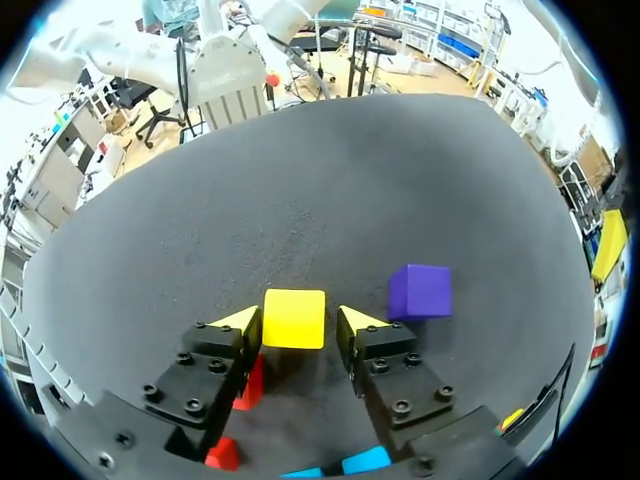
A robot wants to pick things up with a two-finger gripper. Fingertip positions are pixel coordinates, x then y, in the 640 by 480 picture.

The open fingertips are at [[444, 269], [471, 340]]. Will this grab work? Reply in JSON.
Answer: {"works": false, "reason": "slips"}

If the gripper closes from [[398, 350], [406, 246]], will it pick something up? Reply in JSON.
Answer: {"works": true}

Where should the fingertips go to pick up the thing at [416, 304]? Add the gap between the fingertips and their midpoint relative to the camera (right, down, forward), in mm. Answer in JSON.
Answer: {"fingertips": [[368, 324], [440, 263]], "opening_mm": 69, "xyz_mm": [66, 38, 121]}

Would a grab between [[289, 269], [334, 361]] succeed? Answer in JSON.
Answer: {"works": true}

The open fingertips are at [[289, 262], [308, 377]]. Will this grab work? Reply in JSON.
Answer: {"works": true}

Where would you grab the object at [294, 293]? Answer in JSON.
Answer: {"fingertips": [[254, 318], [340, 320]]}

